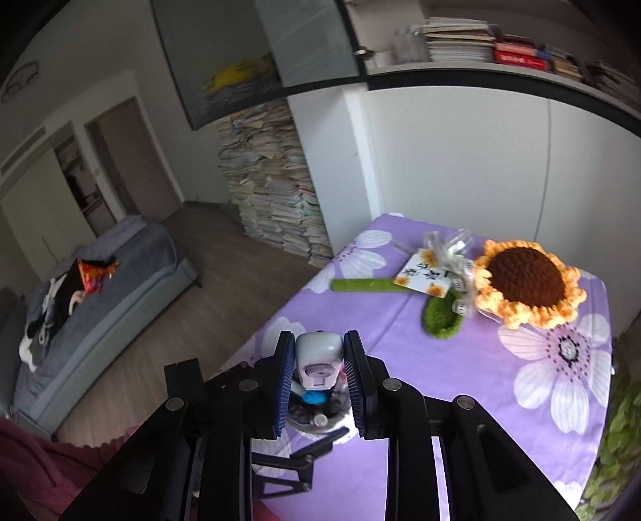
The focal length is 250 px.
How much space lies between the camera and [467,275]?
0.287 meters

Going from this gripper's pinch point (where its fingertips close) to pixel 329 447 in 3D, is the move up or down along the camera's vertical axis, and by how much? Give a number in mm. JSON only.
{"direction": "down", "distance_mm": 118}

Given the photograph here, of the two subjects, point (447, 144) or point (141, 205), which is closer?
point (447, 144)

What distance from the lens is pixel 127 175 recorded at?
2.559 m

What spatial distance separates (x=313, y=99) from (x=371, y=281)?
0.594 meters

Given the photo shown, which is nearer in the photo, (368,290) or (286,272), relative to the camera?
(368,290)

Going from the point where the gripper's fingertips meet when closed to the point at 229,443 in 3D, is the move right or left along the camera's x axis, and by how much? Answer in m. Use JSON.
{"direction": "left", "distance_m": 0.023}

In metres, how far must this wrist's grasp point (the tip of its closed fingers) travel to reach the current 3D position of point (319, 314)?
0.280

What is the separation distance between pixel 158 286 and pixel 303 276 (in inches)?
34.14

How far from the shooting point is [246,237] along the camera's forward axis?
1.843 metres

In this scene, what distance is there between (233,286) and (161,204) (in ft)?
9.042

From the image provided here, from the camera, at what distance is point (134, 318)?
1139 millimetres

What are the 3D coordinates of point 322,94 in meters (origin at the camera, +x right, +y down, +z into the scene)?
(0.011, -0.524, 0.586)

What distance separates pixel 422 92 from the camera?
18.38 inches

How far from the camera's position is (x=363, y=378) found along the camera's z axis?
0.081 metres

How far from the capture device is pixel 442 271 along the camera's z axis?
0.360m

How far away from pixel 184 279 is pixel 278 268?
0.595 meters

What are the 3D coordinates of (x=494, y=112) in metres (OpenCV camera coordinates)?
(0.413, -0.380, 0.376)

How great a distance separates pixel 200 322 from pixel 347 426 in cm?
124.5

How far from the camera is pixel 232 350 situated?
3.442 ft

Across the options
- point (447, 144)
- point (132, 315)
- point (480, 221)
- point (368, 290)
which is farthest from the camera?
point (132, 315)

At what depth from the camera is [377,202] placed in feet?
2.624

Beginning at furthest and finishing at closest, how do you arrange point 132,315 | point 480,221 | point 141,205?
point 141,205 → point 132,315 → point 480,221

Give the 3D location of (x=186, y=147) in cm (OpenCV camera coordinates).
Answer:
(-149.7, -143.6, 224.7)

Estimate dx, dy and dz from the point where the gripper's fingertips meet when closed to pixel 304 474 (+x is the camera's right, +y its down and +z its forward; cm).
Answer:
(-1.3, 13.6, 3.1)

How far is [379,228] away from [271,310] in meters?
0.794

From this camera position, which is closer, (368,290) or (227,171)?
(368,290)
